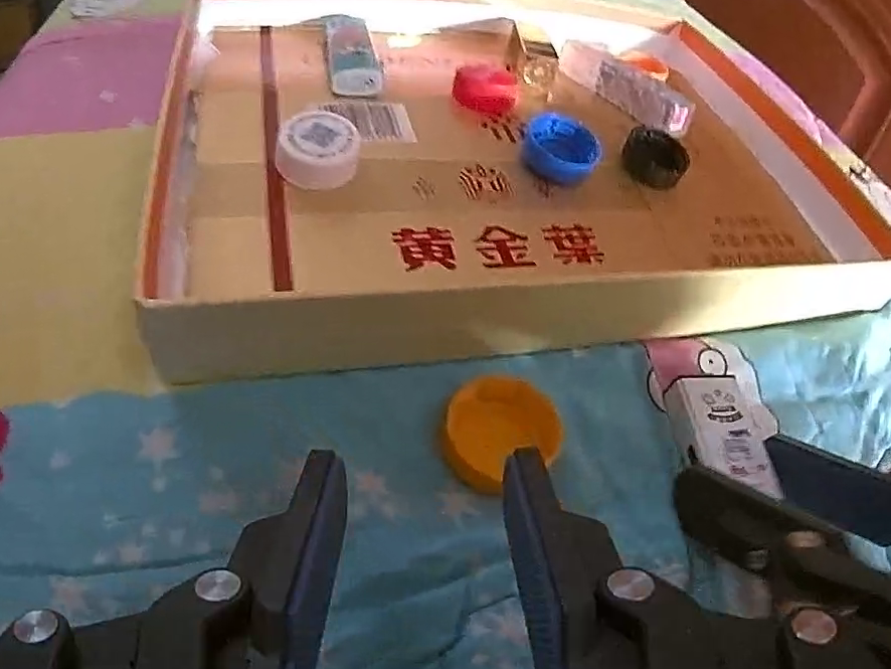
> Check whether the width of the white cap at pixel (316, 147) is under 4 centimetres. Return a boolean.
true
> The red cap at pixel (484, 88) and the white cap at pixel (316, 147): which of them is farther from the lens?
red cap
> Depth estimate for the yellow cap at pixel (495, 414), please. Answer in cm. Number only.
15.7
